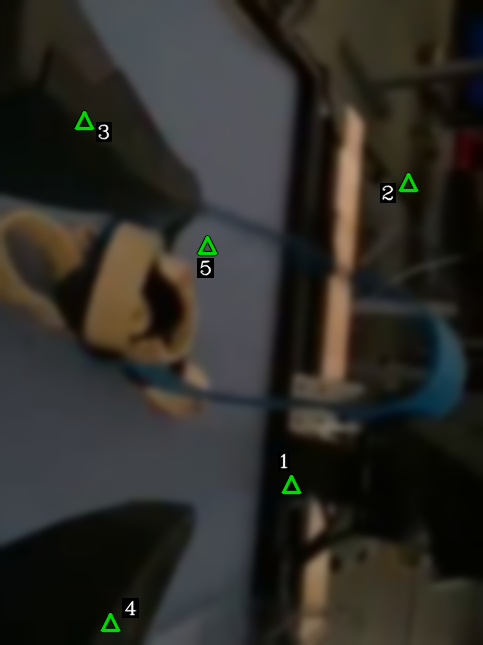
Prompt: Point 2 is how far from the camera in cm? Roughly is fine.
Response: 367cm.

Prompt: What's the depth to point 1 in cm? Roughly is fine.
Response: 56cm.

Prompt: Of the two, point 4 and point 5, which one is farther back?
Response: Point 5.

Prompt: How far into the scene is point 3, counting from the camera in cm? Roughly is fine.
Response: 7cm.

